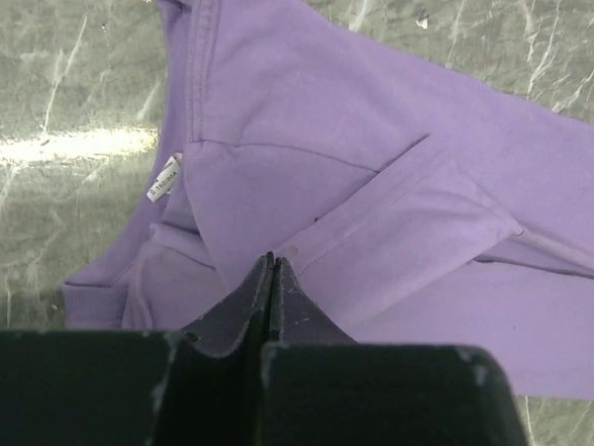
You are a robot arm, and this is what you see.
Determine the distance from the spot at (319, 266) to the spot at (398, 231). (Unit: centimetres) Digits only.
5.6
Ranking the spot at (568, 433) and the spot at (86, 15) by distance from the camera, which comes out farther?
spot at (568, 433)
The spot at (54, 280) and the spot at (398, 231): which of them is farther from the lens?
spot at (398, 231)
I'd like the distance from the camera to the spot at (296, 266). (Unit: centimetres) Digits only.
24.5
